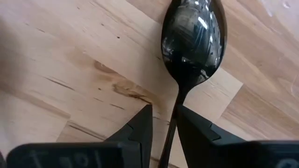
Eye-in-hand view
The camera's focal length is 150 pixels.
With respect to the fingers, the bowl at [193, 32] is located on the right.
